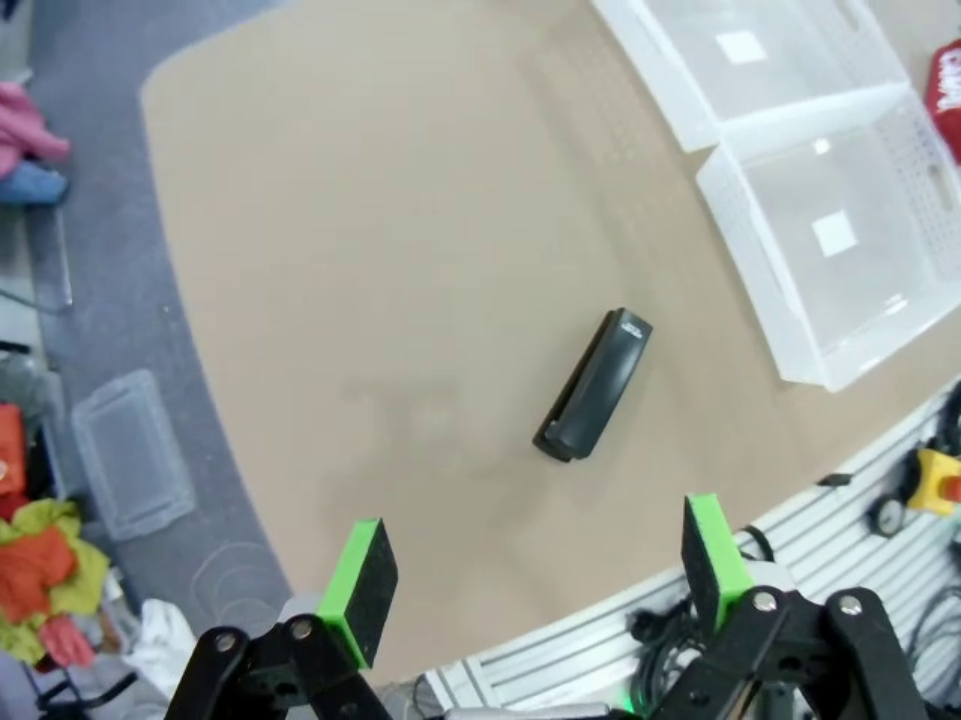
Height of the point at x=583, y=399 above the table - 4.6 cm
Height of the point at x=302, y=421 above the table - 0.0 cm
